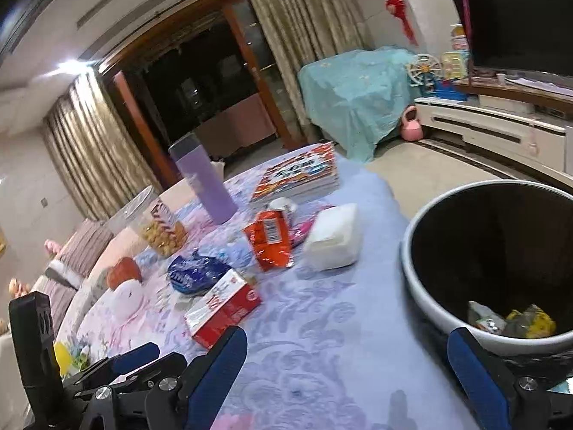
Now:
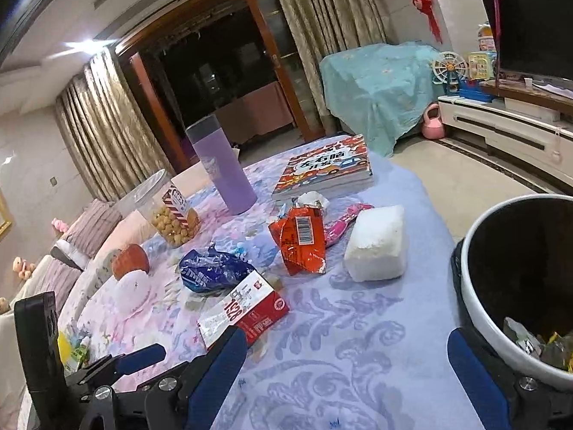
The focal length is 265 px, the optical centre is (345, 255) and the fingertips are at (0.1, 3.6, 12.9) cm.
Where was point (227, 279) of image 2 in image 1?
[209, 278]
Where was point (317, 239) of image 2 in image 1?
[283, 238]
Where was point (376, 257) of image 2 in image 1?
[328, 247]
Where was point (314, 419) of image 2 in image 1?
[280, 390]
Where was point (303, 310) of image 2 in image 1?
[273, 299]
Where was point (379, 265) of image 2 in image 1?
[332, 255]
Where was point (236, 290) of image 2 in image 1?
[216, 286]
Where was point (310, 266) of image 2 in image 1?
[279, 262]
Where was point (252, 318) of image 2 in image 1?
[229, 308]
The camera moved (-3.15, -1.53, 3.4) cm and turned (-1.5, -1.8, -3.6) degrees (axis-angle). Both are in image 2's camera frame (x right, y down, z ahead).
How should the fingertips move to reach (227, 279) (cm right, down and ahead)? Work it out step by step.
In image 1: (209, 278)
Lens distortion: noticeable, but triangulation still works here
Corrected for the turn = (209, 278) rotated by (1.5, 1.8, 3.6) degrees = (219, 263)
Disparity in y = 263 - 279 = -16 px
Pixels from centre = 263 - 255 = 8 px
Depth = (focal length · move down - pixels from centre · move ahead) / disparity = (265 · (-1.53) - 8 · 3.4) / (-16) = (-405.45 - 27.2) / (-16) = -432.65 / (-16) = 27.0 cm
Right of the camera ≈ -13.0 cm
Down from the camera ≈ 2.6 cm
Offset = (right, down, depth) - fingertips = (-13.0, 2.6, 27.0) - (0.1, 3.6, 12.9) = (-13.1, -1.0, 14.1) cm
Is that point where the fingertips would close? no
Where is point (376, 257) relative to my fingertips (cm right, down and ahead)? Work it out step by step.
In image 1: (328, 247)
Lens distortion: small
Corrected for the turn = (328, 247) rotated by (1.5, 1.8, 3.6) degrees = (337, 239)
Disparity in x = 337 - 376 = -39 px
Pixels from centre = 337 - 345 = -8 px
Depth = (focal length · move right - pixels from centre · move ahead) / disparity = (265 · (-3.15) - (-8) · 3.4) / (-39) = (-834.75 - (-27.2)) / (-39) = -807.55 / (-39) = 20.7 cm
Right of the camera = (x - centre x) · depth / focal length = (376 - 345) · 20.7 / 265 = 2.4 cm
Down from the camera = (y - centre y) · depth / focal length = (257 - 255) · 20.7 / 265 = 0.2 cm
Offset = (right, down, depth) - fingertips = (2.4, 0.2, 20.7) - (0.1, 3.6, 12.9) = (2.3, -3.4, 7.8) cm
Is that point where the fingertips would close? no
